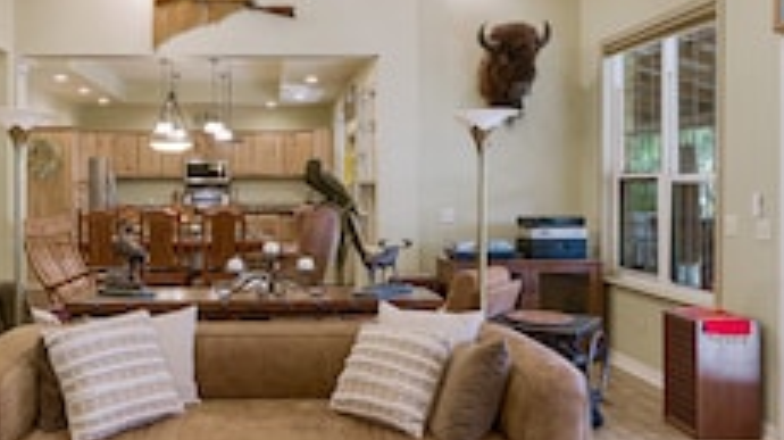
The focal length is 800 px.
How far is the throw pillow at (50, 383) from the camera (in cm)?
301.7
